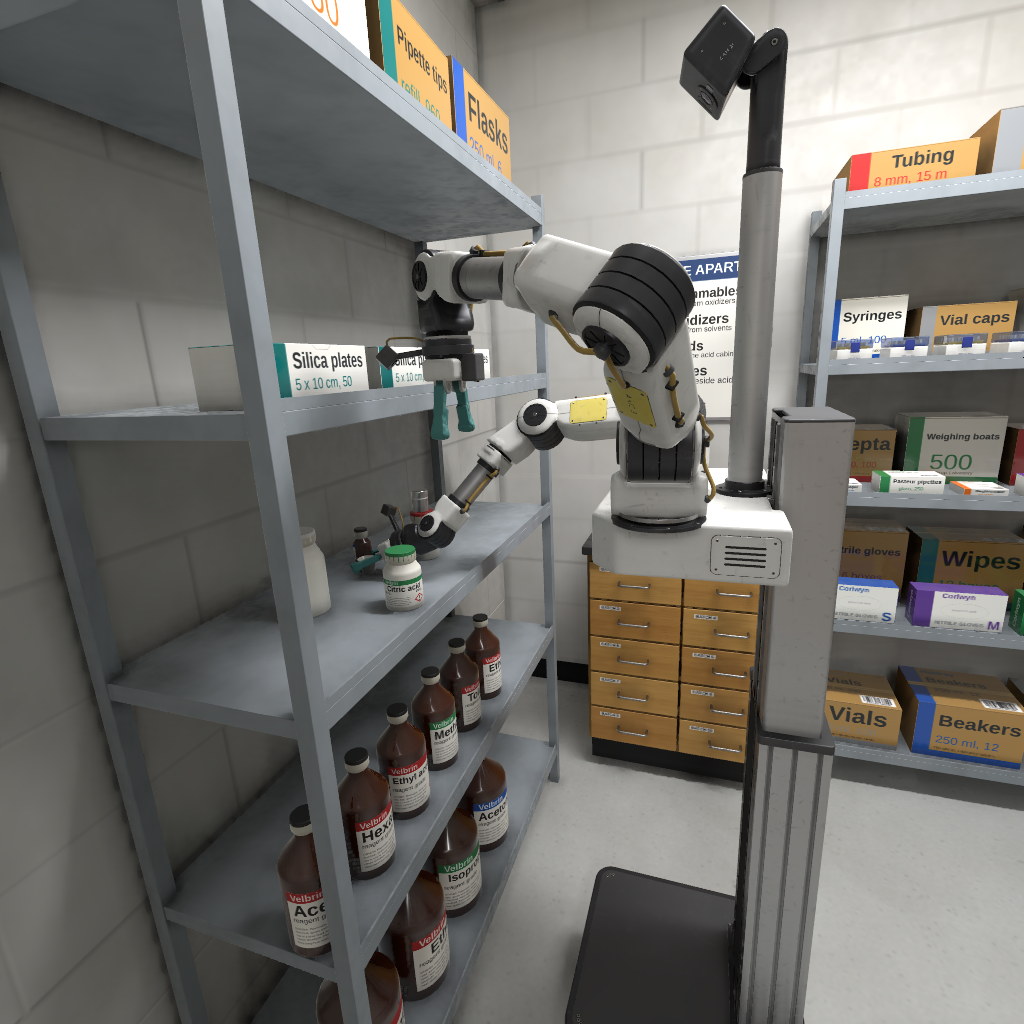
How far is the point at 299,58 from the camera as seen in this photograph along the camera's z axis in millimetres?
696

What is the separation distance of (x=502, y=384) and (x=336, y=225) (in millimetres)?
586

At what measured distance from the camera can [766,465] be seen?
2184mm

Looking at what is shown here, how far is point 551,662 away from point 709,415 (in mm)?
1130

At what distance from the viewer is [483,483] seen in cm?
117.0

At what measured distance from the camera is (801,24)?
1.816 m

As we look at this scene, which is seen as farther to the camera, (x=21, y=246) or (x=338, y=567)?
(x=338, y=567)

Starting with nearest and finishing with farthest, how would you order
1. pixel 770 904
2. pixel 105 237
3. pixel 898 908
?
pixel 105 237
pixel 770 904
pixel 898 908

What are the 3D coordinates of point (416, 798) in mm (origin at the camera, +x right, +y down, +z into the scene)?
(-190, 571, 1116)

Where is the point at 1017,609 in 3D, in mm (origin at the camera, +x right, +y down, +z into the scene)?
(1564, 302, 1734)

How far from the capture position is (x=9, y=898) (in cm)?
78.6

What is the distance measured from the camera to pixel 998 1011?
50.91 inches

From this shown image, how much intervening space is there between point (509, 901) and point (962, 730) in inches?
61.42

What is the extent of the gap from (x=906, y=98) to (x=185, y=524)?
94.53 inches

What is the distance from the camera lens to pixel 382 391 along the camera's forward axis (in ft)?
2.798

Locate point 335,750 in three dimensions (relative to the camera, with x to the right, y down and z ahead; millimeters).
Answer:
(-422, 570, 1339)

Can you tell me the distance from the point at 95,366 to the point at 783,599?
1.108 meters

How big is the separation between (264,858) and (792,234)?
235.9cm

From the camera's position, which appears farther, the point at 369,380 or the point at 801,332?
the point at 801,332

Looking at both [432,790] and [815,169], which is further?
[815,169]

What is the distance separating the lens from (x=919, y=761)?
187.4 centimetres

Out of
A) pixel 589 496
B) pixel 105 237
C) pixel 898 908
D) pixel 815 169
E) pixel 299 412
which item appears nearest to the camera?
pixel 299 412

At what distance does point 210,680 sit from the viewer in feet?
2.780
